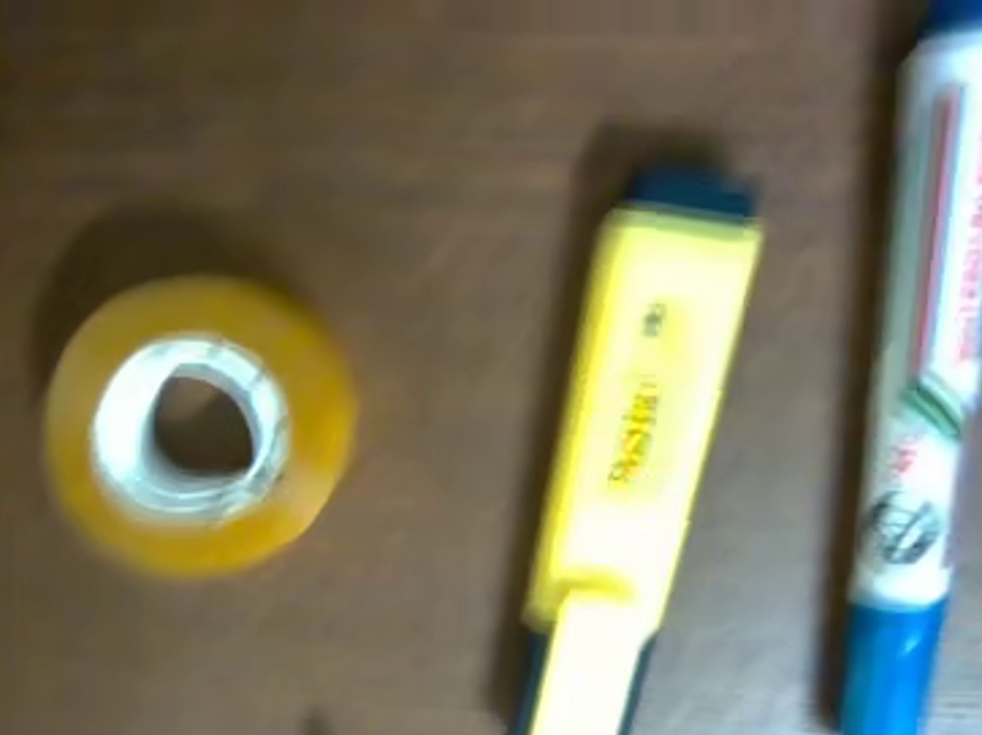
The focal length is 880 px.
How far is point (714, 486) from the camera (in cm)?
17.0
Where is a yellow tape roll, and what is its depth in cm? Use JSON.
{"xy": [196, 429], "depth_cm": 18.0}
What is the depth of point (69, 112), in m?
0.167
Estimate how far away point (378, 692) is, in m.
0.191
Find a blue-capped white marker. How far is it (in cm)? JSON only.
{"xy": [926, 381], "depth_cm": 14.7}
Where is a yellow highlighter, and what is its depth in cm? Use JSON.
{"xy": [630, 489], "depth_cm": 15.9}
